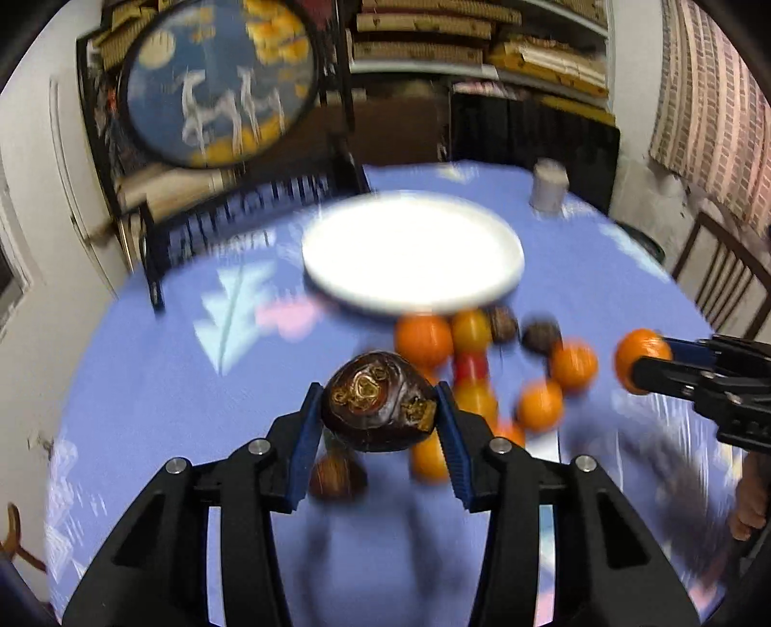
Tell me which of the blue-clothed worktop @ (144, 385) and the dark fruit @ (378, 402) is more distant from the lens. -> the blue-clothed worktop
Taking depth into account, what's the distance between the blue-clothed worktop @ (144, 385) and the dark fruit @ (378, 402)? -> about 27.6 cm
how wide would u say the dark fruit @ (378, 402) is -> about 4.2 cm
